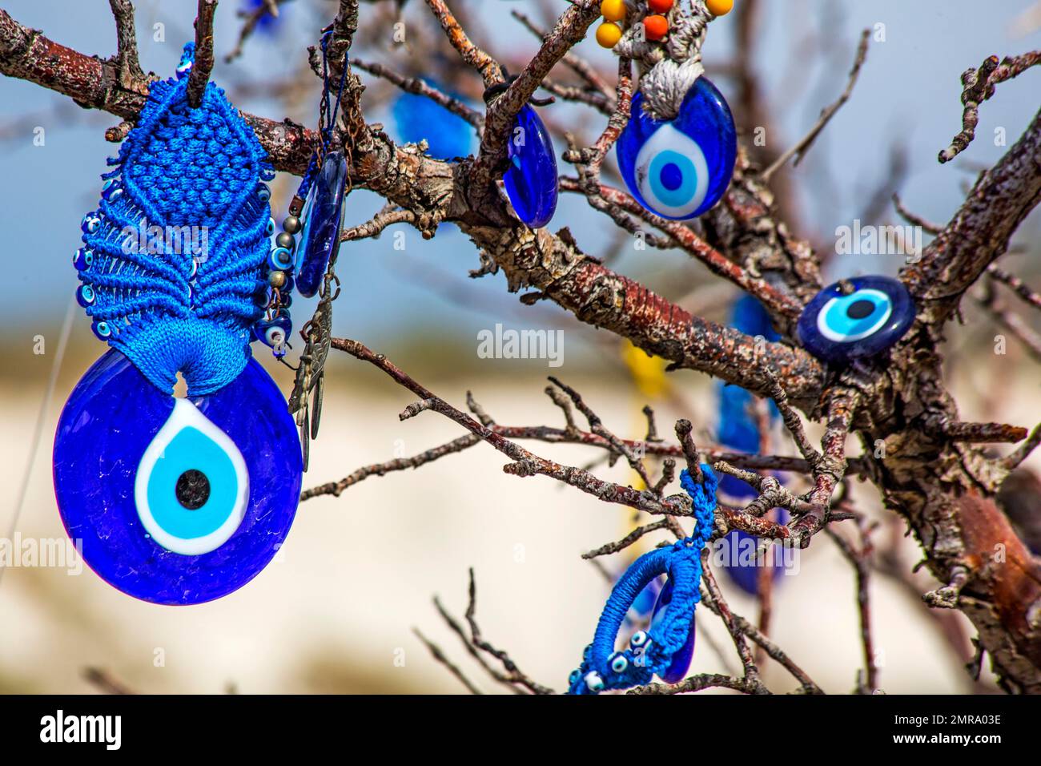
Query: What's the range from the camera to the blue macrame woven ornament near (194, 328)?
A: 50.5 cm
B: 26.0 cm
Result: A: 50.5 cm
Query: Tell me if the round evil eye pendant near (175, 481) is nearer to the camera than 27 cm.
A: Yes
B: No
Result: B: No
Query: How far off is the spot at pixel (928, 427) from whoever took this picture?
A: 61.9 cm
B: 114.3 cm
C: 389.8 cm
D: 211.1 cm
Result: A: 61.9 cm
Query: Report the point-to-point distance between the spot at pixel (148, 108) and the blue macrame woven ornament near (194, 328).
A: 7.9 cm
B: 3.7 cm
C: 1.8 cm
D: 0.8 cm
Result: A: 7.9 cm
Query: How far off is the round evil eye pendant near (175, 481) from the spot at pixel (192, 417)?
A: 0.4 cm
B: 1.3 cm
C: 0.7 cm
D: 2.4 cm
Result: D: 2.4 cm
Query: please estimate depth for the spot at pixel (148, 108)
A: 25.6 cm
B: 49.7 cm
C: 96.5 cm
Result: B: 49.7 cm
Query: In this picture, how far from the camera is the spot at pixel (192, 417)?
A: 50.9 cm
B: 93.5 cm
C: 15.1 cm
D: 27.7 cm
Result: A: 50.9 cm
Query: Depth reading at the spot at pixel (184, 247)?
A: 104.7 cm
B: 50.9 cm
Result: B: 50.9 cm
